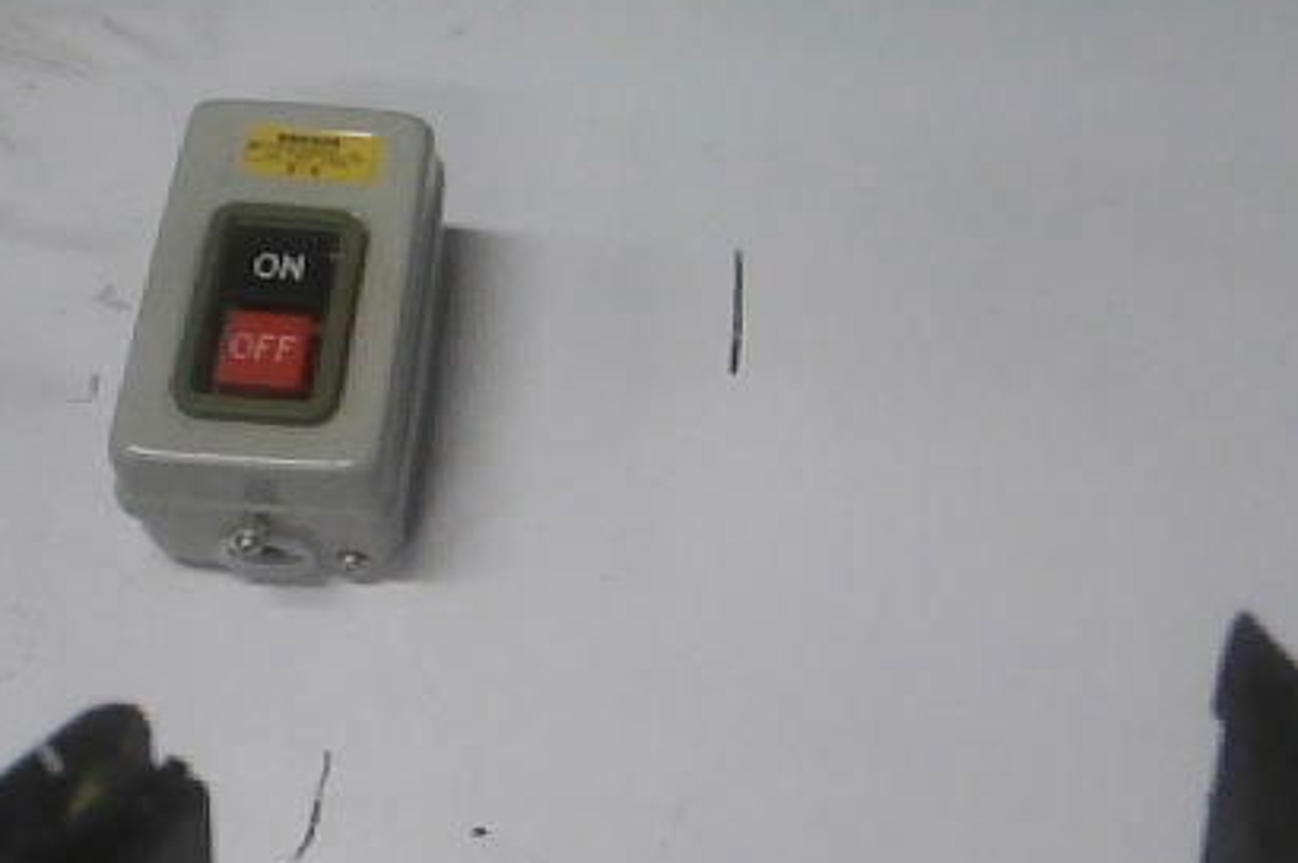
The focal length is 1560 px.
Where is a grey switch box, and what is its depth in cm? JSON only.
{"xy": [284, 328], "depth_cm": 32.2}
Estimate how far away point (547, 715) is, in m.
0.339
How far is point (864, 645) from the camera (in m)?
0.353
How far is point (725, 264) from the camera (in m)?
0.405
